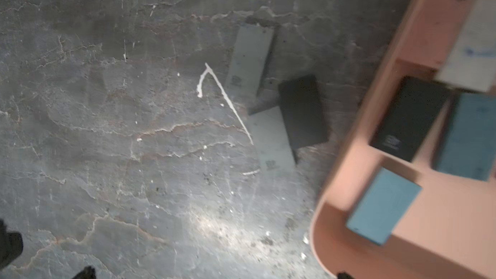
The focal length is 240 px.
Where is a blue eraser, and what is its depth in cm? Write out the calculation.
Position in the image: (391, 194)
Edge pixels: (363, 236), (401, 177)
Size in pixels = √((401 − 363)² + (236 − 177)²) = 70 px
Actual size ≈ 4.5 cm
Depth = focal length × actual size ÷ size in pixels = 240 × 4.5 ÷ 70 = 15.4 cm
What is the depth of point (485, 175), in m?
0.14
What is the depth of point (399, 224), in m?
0.17
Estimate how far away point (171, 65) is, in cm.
20.2
